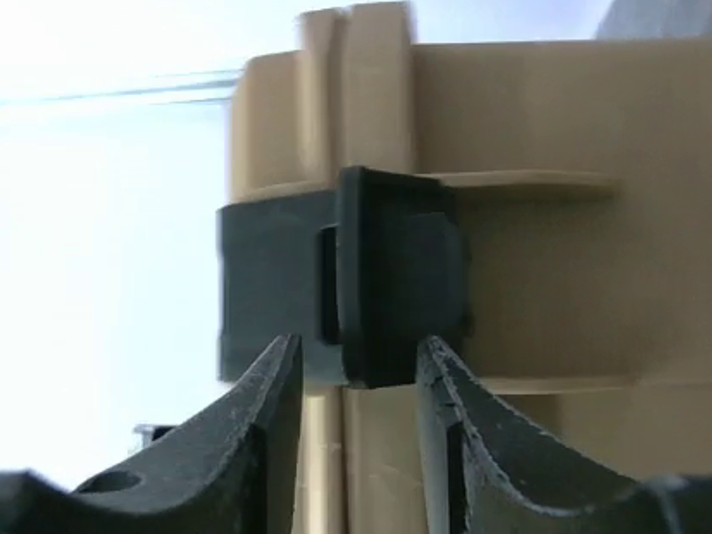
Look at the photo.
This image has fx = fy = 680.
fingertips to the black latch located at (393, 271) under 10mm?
No.
